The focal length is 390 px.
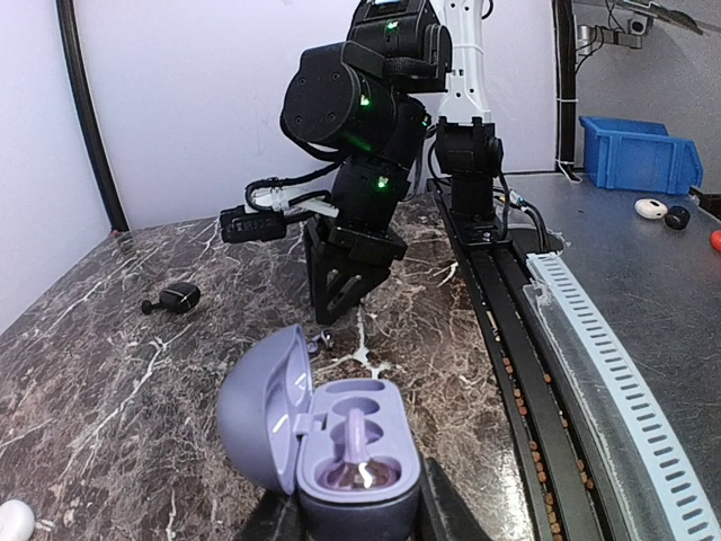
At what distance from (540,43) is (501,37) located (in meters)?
0.079

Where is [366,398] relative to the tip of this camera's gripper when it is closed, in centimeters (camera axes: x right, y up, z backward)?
(0.2, 1.8, -1.5)

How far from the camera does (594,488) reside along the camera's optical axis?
0.190 metres

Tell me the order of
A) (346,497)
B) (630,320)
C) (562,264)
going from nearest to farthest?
(346,497)
(630,320)
(562,264)

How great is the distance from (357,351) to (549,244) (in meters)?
0.295

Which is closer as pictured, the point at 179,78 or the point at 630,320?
the point at 630,320

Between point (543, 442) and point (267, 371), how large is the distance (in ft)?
0.769

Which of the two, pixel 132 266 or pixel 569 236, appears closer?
pixel 569 236

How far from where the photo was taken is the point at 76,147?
68.3cm

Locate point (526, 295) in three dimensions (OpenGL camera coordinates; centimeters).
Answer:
(18.2, -2.5, -37.4)

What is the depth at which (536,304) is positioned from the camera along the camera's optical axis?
1.175 ft

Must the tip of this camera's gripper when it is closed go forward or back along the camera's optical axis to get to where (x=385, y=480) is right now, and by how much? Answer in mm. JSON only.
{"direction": "back", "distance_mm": 21}

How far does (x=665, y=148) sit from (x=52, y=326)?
1.058m

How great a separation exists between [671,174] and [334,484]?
0.789m

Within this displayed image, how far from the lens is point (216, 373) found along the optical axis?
341 mm

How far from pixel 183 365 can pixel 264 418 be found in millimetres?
330

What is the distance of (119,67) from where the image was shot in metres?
0.652

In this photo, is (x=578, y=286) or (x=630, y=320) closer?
(x=630, y=320)

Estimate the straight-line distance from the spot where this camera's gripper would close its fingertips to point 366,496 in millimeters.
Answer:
29

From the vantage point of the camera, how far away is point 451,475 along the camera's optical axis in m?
0.224

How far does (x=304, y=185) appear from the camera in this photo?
23.38 inches

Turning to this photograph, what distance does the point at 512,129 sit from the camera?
68.5 cm

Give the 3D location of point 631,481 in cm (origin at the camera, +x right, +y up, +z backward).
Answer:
(18.3, -13.6, -18.0)

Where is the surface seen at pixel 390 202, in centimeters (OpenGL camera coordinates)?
(3.1, 5.6, -30.5)

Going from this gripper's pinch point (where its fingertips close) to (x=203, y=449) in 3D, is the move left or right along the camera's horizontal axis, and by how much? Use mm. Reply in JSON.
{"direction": "left", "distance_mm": 117}

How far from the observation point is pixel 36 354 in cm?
39.1

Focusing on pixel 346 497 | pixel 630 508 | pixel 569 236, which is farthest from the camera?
pixel 569 236
